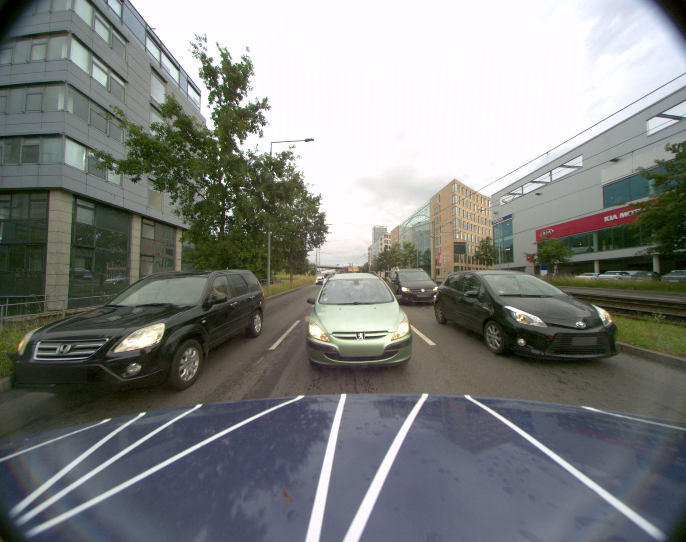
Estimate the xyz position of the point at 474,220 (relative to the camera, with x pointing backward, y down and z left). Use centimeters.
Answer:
(-7646, -1693, -4145)

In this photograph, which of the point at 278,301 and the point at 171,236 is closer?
the point at 278,301

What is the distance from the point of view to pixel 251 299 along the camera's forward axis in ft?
19.2

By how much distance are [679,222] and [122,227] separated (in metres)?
40.6

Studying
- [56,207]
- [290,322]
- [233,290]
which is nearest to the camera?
[233,290]

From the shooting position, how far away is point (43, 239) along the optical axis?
15275 mm

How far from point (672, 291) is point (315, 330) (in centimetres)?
2837

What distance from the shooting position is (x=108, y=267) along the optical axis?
59.9 feet

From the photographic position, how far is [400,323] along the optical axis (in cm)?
393

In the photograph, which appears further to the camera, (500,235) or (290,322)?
(500,235)

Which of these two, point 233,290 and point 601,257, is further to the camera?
point 601,257

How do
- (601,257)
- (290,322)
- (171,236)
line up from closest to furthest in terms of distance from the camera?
1. (290,322)
2. (171,236)
3. (601,257)

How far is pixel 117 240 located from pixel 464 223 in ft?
251

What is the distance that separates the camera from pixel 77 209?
53.2 feet

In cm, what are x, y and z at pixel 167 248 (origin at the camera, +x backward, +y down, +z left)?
(-2390, -247, 1755)

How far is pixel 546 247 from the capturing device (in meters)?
27.5

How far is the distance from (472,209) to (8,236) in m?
88.1

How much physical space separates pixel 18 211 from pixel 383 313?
26683mm

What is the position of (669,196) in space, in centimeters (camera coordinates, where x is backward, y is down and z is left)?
(-1699, -546, -2296)

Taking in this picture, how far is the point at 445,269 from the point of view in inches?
2552

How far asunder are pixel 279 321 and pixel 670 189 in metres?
28.6

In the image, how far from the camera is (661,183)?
17.8 m

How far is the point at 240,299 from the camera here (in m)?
5.21
